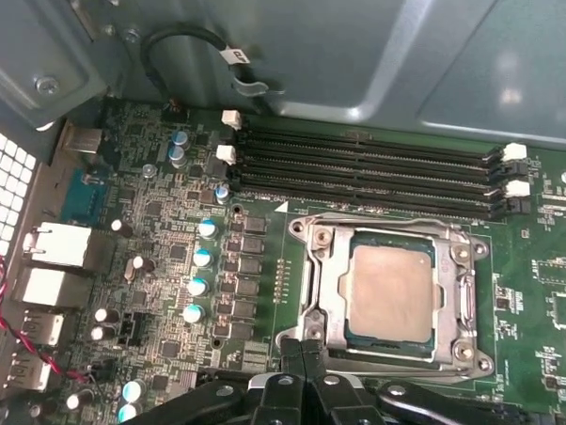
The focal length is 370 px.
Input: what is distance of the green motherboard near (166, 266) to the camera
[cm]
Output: Close to 18.3 cm.
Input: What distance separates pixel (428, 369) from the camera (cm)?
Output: 17.2 cm.
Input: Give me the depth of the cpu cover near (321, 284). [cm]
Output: Around 17.9 cm.
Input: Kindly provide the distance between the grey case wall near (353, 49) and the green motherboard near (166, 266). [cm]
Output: They're about 13.4 cm apart.
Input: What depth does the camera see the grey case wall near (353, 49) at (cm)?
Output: It's roughly 16.3 cm from the lens.
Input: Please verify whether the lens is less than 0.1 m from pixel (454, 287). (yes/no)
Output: No.
